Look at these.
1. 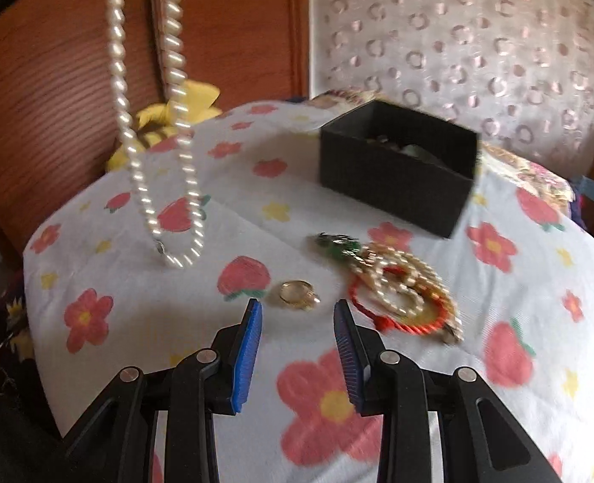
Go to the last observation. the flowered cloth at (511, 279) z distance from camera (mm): 152
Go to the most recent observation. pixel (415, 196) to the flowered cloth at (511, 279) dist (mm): 106
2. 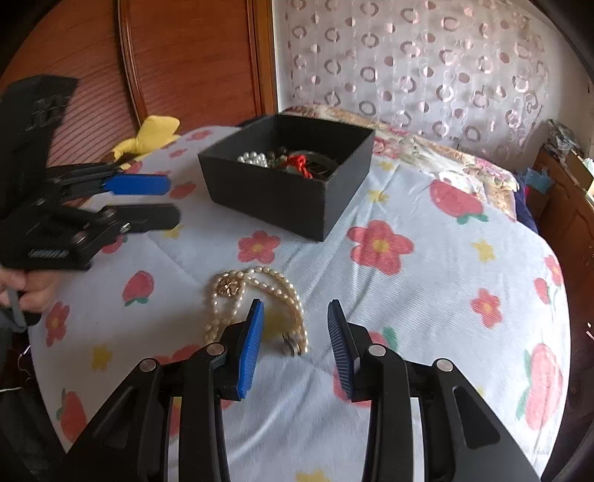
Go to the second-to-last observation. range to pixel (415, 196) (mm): 179
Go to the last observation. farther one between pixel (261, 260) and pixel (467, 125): pixel (467, 125)
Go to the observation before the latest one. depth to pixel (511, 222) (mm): 195
